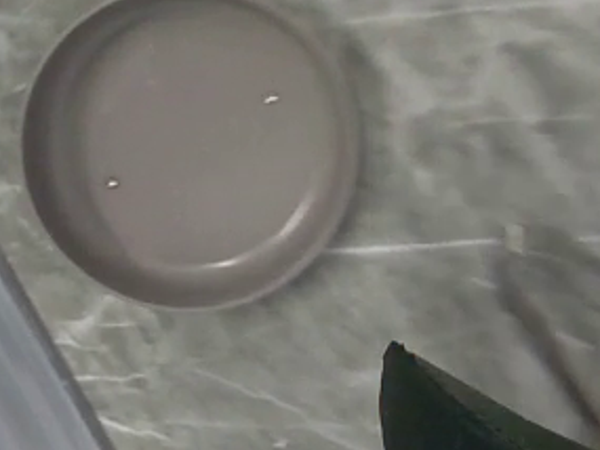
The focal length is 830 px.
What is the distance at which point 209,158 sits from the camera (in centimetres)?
29.9

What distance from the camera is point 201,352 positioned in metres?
0.330

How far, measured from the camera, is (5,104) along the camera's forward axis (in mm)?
319

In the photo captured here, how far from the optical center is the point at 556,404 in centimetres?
30.4

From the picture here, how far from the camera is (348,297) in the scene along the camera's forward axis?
31.0 centimetres

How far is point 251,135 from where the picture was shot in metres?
0.295

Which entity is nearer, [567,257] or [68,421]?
[567,257]

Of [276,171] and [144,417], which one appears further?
[144,417]

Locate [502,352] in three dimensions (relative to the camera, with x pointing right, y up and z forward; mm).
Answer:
(70, -45, 303)

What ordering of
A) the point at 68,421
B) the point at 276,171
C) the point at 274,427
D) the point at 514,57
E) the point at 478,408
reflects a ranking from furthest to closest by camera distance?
the point at 68,421, the point at 274,427, the point at 276,171, the point at 514,57, the point at 478,408

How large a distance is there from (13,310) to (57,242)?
0.267 feet

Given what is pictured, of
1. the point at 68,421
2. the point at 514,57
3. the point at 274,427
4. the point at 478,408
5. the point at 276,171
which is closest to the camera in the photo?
the point at 478,408

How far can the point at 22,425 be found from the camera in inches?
14.23

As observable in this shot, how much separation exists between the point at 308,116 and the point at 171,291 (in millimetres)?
81

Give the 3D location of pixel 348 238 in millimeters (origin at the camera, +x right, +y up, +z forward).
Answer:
(16, -5, 304)

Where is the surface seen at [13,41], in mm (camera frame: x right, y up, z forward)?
(-110, 72, 310)

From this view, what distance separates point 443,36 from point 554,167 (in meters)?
0.055

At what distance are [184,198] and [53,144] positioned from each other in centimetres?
5.1

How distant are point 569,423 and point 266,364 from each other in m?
0.110

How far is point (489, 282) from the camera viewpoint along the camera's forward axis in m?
0.297

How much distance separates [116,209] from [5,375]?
0.367 feet

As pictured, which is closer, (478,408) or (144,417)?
(478,408)

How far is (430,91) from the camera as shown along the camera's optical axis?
28.3 cm
